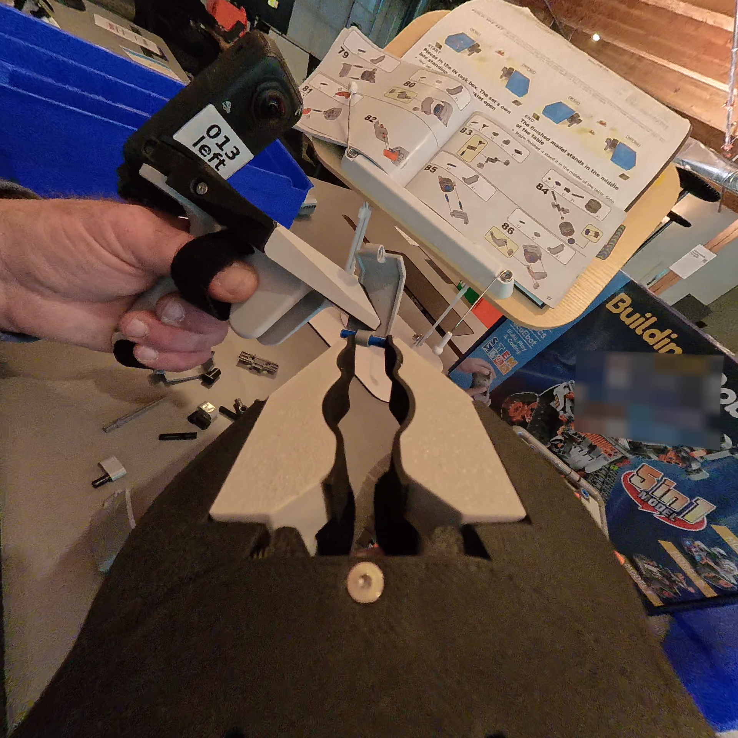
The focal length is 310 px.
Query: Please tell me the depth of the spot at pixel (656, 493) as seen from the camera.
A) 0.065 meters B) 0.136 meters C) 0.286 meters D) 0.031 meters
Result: C
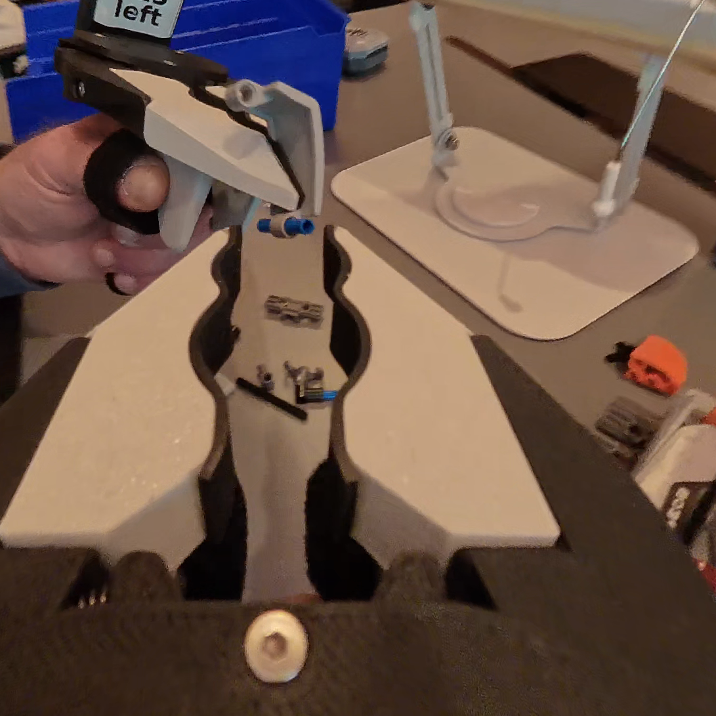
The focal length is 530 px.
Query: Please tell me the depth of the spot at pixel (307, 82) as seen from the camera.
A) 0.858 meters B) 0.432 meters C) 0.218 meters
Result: B
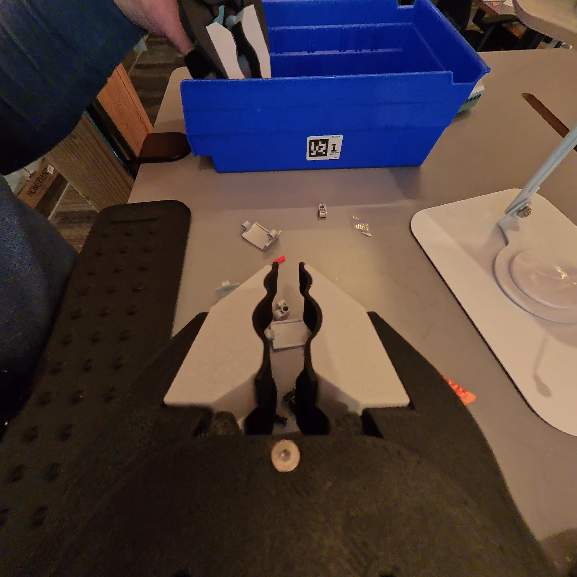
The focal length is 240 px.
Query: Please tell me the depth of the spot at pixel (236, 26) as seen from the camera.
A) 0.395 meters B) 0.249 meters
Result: B
